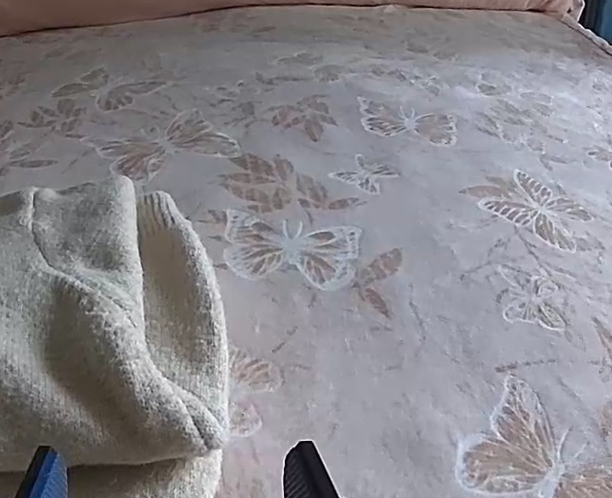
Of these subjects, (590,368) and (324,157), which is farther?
(324,157)

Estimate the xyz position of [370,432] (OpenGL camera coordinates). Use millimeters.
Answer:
(43, -113, -348)

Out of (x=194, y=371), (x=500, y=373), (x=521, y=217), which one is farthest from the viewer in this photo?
(x=521, y=217)

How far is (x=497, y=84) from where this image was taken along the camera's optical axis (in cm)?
88.7

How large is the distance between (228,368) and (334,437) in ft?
0.26

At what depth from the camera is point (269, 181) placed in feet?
1.86

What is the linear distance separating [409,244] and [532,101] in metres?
0.50

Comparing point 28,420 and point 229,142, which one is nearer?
point 28,420

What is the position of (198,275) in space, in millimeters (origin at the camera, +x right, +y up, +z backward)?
(-72, -18, -380)

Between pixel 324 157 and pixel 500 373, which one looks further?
pixel 324 157

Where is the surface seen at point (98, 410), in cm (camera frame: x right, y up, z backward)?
(-10.5, -8.2, -26.8)

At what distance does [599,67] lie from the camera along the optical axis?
112.2cm

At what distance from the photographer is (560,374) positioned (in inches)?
15.82

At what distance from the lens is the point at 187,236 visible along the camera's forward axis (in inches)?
16.01

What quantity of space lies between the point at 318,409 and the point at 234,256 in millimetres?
162

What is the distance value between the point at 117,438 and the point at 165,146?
0.41m

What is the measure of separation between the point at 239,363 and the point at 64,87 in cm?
56.0

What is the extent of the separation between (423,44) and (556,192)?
487 mm

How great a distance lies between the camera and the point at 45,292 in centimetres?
32.0

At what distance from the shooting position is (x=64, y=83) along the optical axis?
748mm

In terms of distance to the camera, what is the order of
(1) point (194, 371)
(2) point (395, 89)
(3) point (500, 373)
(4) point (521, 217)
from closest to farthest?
(1) point (194, 371), (3) point (500, 373), (4) point (521, 217), (2) point (395, 89)

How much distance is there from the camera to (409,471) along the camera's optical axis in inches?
12.94

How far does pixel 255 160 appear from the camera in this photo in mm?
602
